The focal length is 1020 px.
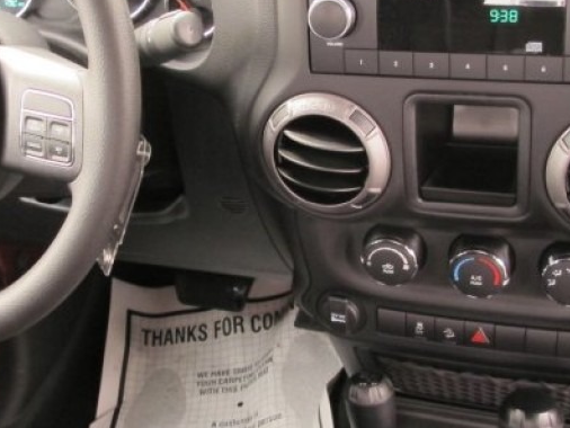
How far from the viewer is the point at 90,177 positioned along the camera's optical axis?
0.72 m

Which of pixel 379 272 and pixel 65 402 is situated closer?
pixel 379 272

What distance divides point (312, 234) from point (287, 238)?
45 millimetres

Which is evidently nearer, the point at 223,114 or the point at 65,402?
the point at 223,114

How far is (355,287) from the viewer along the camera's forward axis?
103 centimetres

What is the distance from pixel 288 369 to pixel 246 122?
67 centimetres

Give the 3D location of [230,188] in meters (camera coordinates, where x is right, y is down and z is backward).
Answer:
(-0.06, -0.03, -1.08)

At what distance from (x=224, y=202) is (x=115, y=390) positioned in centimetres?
60

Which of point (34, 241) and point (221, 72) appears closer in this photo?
point (221, 72)

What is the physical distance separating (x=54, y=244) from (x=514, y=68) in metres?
0.38

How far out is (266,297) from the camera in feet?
5.18

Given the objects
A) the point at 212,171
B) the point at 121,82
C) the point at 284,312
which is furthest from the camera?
the point at 284,312

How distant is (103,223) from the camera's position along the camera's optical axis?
72cm

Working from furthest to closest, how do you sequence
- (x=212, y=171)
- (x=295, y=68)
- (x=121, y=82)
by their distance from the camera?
(x=212, y=171) → (x=295, y=68) → (x=121, y=82)

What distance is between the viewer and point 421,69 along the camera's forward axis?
0.84 meters

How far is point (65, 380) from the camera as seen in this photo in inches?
63.3

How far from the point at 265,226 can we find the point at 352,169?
8.9 inches

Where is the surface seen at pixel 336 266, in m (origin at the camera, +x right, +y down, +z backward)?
(0.05, 0.05, -1.03)

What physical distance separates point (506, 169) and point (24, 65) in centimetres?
43

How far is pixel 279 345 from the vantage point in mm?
1549

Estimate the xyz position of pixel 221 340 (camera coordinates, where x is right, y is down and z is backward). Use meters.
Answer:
(-0.10, 0.20, -1.58)

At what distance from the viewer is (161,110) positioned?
1053mm

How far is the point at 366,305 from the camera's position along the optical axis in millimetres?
1046
